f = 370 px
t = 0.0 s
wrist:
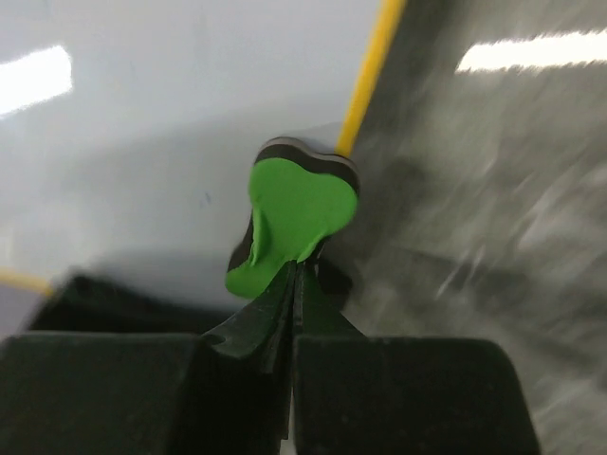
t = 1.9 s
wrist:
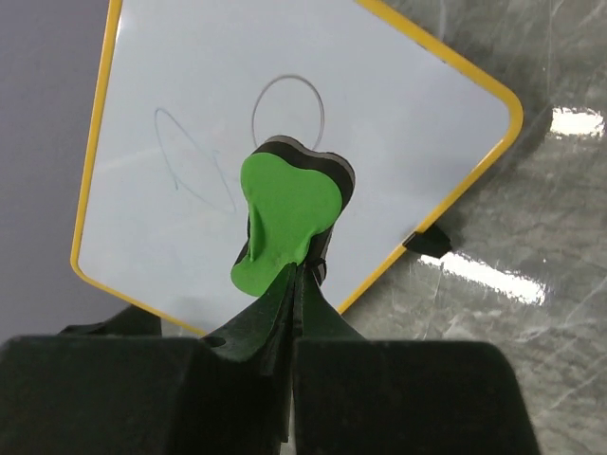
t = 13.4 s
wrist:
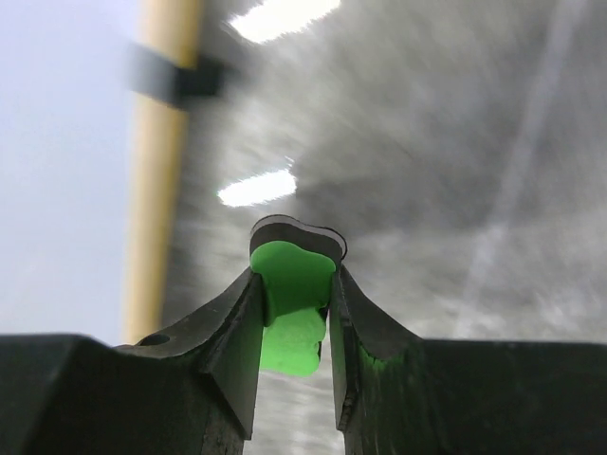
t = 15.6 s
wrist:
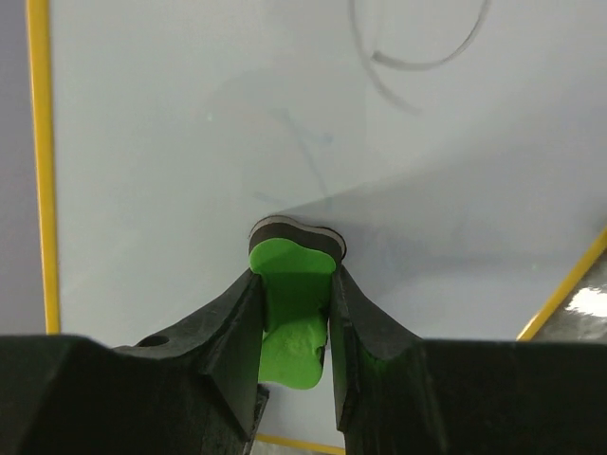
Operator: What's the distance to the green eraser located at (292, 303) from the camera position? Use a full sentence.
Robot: In this image, the depth of the green eraser located at (292, 303) is roughly 5.4 inches.
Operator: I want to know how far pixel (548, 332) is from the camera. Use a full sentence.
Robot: The depth at pixel (548, 332) is 7.1 inches.
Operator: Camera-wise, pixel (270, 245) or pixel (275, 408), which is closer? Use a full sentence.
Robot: Comparing how far pixel (270, 245) and pixel (275, 408) are from the camera, the nearer is pixel (270, 245).
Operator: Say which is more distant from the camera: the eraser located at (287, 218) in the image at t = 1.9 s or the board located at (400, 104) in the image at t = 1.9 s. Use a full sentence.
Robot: Of the two, the eraser located at (287, 218) in the image at t = 1.9 s and the board located at (400, 104) in the image at t = 1.9 s, the farther is the board.
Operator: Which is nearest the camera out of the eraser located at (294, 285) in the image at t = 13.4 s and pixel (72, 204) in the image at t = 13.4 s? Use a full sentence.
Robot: Between pixel (72, 204) in the image at t = 13.4 s and the eraser located at (294, 285) in the image at t = 13.4 s, the nearer to the camera turns out to be the eraser located at (294, 285) in the image at t = 13.4 s.
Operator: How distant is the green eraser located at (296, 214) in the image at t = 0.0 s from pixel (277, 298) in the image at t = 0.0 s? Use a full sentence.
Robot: From pixel (277, 298) in the image at t = 0.0 s to the green eraser located at (296, 214) in the image at t = 0.0 s it is 1.4 inches.
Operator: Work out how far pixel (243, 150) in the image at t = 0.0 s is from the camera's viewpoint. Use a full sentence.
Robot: The range from the camera to pixel (243, 150) in the image at t = 0.0 s is 5.5 inches.
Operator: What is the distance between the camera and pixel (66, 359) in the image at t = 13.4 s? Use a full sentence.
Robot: Pixel (66, 359) in the image at t = 13.4 s has a depth from the camera of 1.3 inches.
